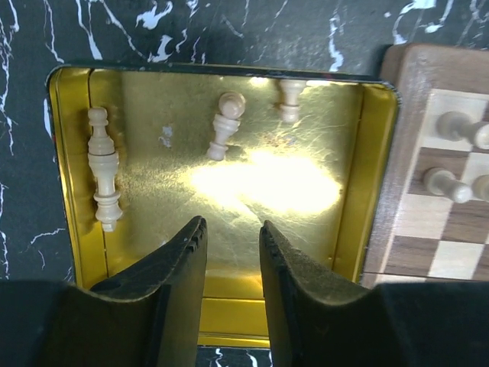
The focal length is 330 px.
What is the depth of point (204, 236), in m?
0.132
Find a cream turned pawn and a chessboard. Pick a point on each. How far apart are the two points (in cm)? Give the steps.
Cream turned pawn: pixel (102, 154), depth ≈ 20.0 cm
Chessboard: pixel (442, 240), depth ≈ 21.4 cm
Gap in the image plane ≈ 22.3 cm
Depth gap = 21.4 − 20.0 = 1.4 cm
Distance = √(gap in the image plane² + depth gap²) = √(22.3² + 1.4²) = 22.3 cm
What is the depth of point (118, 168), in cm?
22.0
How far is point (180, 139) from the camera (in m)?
0.213
